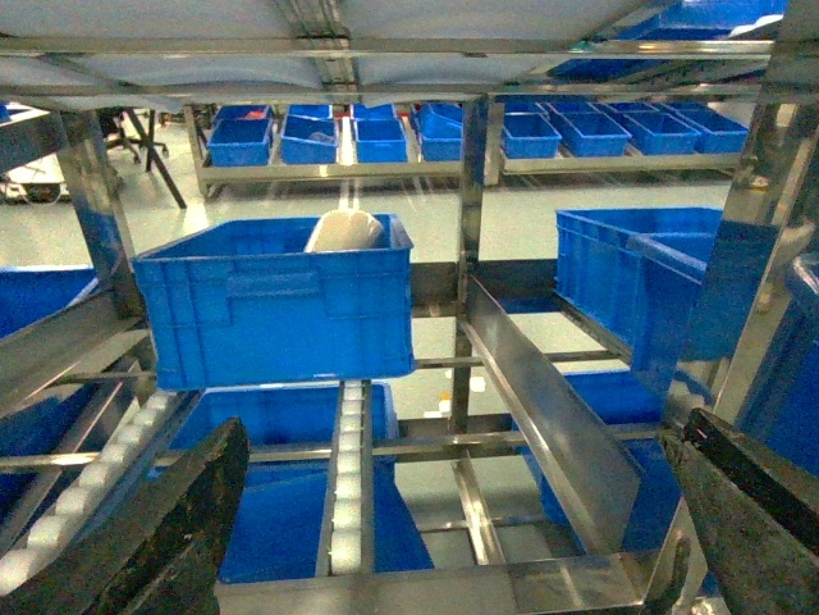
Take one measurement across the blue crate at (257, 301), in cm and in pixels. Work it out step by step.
Physical span ≈ 29.5 cm
Opposite edges: (148, 309), (408, 292)
Span in the image = √((408 - 148)² + (309 - 292)²) = 261 px
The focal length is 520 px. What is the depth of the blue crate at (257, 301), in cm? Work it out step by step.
Distance = focal length · physical span / span in the image = 520 · 29.5 / 261 = 58.8 cm
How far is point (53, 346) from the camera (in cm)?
75.7
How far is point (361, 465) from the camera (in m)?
0.509
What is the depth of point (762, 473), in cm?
7.9
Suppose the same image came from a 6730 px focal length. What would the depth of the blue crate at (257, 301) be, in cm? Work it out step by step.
Distance = focal length · physical span / span in the image = 6730 · 29.5 / 261 = 760.7 cm
